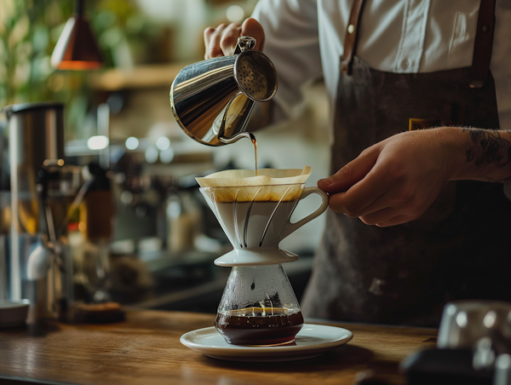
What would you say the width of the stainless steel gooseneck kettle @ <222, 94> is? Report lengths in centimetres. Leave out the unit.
10.5
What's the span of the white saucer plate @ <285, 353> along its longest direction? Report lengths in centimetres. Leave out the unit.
17.1
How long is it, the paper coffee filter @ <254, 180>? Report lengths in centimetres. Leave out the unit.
11.7
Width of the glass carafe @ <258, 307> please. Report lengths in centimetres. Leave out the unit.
9.2
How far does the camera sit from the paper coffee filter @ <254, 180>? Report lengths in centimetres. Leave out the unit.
90.4
